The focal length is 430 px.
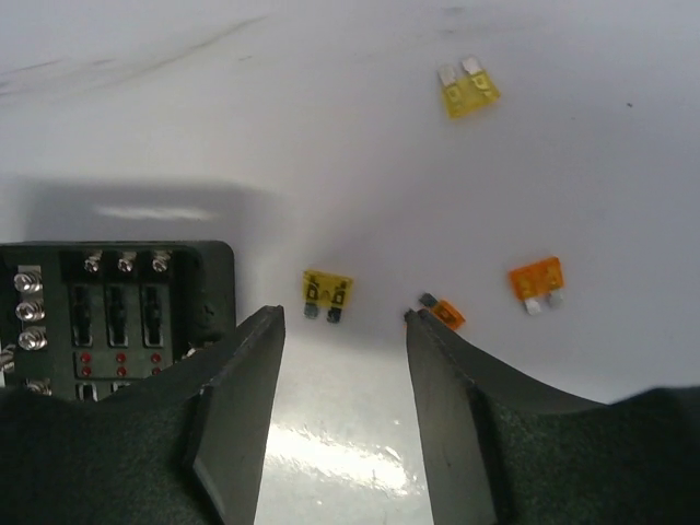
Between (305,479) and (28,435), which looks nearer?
(28,435)

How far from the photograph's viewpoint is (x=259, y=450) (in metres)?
0.111

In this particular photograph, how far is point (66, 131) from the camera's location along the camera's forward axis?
165mm

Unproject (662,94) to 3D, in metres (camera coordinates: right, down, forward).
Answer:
(0.113, -0.062, 0.155)

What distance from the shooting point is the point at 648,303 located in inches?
6.46

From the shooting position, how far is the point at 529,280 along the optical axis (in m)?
0.163

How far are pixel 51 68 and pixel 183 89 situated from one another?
51mm

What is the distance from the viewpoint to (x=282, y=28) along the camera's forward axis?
0.157 m

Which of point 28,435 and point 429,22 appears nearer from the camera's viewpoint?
point 28,435

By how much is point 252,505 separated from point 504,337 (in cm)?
10.9

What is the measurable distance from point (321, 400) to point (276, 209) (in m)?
0.078

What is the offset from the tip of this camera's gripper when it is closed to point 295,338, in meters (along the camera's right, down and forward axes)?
(-0.017, 0.011, 0.021)

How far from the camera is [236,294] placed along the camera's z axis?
16.9 cm

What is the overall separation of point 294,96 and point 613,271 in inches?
5.43

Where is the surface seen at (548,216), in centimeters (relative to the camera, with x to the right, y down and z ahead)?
(7.4, -1.9, 16.2)

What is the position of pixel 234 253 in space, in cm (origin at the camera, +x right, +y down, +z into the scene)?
(-4.6, -0.5, 16.7)

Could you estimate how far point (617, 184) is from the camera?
0.159m

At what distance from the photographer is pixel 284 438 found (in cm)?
17.5

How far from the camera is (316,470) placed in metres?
0.176

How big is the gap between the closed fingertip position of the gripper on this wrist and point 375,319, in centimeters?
2.4

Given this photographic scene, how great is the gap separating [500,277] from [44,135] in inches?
7.28

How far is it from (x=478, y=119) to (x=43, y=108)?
0.166 metres

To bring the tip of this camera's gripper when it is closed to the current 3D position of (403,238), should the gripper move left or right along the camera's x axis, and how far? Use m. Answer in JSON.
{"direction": "right", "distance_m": 0.025}

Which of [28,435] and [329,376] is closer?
[28,435]

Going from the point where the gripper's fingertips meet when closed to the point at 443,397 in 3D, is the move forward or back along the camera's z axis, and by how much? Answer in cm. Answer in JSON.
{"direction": "back", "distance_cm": 5.6}

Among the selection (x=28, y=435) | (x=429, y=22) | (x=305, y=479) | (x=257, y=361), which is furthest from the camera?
(x=305, y=479)

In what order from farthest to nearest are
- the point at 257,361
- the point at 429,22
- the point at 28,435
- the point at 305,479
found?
the point at 305,479
the point at 429,22
the point at 257,361
the point at 28,435
